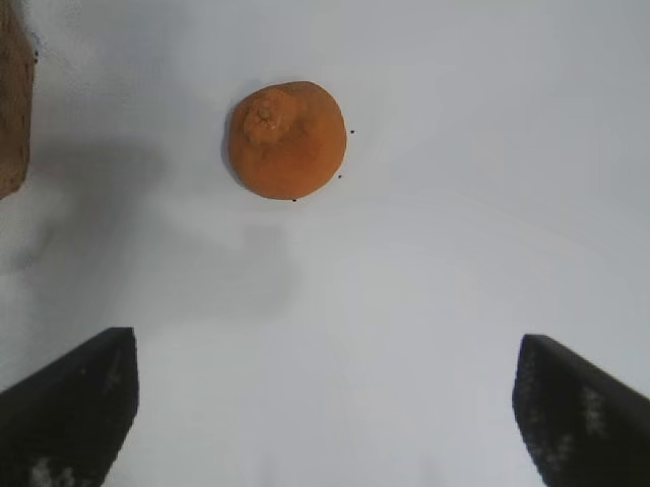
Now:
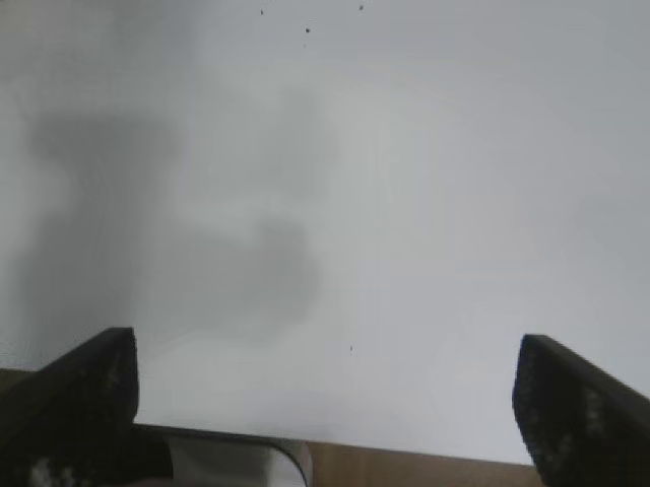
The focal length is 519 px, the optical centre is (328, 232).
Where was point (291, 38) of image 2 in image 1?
[296, 219]
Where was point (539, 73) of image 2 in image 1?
[581, 251]
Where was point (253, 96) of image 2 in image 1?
[259, 296]
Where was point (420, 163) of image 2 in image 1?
[445, 370]
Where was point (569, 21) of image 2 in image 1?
[621, 177]
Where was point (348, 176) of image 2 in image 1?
[368, 387]
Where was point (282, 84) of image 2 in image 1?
[290, 279]
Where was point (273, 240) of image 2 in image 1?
[295, 465]
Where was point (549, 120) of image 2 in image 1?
[590, 311]
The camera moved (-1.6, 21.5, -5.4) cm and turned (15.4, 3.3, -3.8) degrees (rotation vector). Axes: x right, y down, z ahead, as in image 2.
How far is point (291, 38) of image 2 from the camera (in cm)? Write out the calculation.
Same point in image 1: (296, 219)
Lens distortion: small
With the camera's turn undone = (296, 219) rotated by (-15.4, -3.3, 3.8) degrees = (261, 358)
Disparity in y = 358 − 38 = 320 px
Pixels from centre = 358 − 232 = 126 px
Depth = (focal length × move down − pixels from centre × move ahead) ÷ disparity = (519 × 21.5 − 126 × (-5.4)) ÷ 320 = (11158.5 − (-680.4)) ÷ 320 = 11838.9 ÷ 320 = 37.0 cm
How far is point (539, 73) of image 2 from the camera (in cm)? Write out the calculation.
Same point in image 1: (581, 251)
Lens distortion: small
With the camera's turn undone = (581, 251) rotated by (-15.4, -3.3, 3.8) degrees = (550, 410)
Disparity in y = 410 − 73 = 337 px
Pixels from centre = 410 − 232 = 178 px
Depth = (focal length × move down − pixels from centre × move ahead) ÷ disparity = (519 × 21.5 − 178 × (-5.4)) ÷ 337 = (11158.5 − (-961.2)) ÷ 337 = 12119.7 ÷ 337 = 36.0 cm
